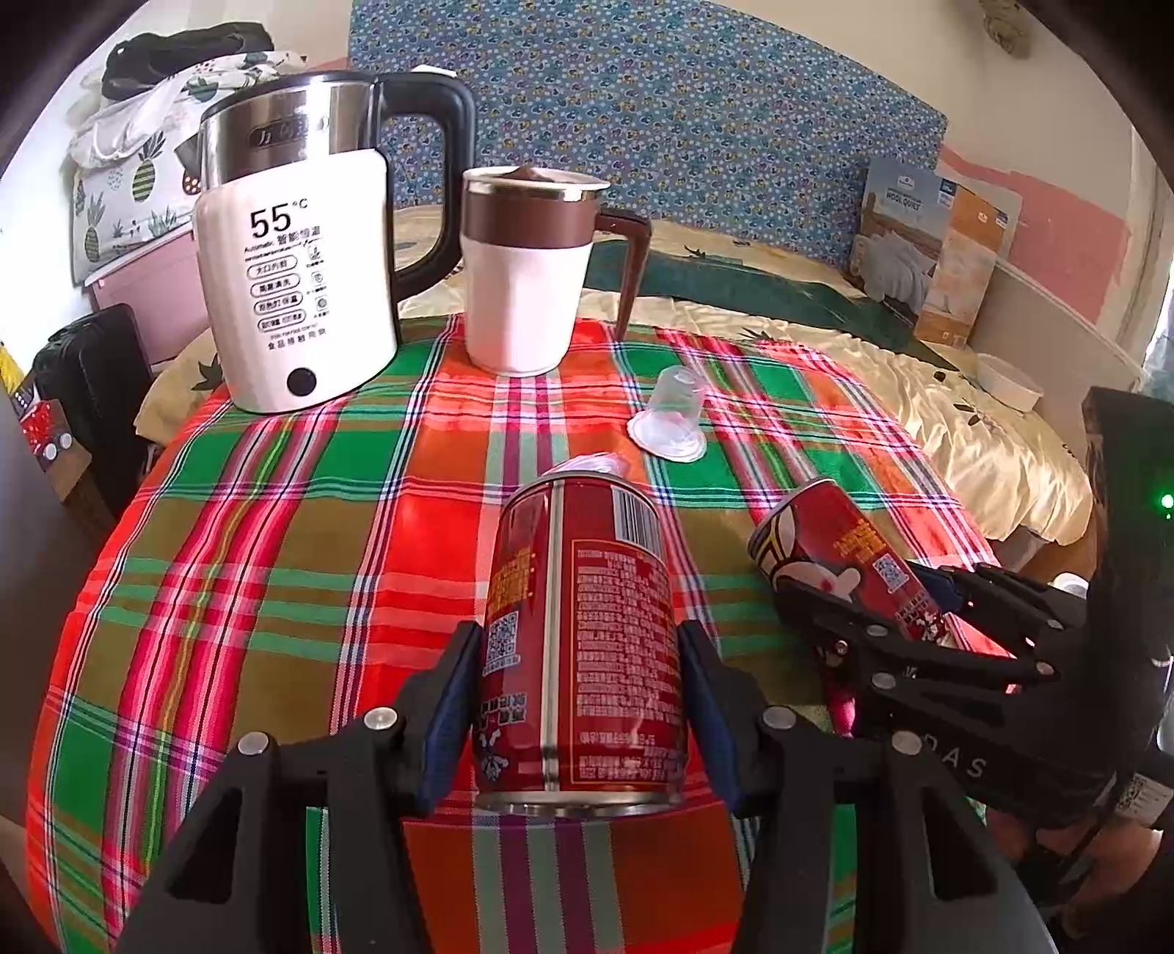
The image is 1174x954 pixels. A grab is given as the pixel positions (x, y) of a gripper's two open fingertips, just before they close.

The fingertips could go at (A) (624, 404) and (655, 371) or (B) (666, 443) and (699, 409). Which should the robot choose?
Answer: B

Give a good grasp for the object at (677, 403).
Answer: [[612, 402], [732, 437]]

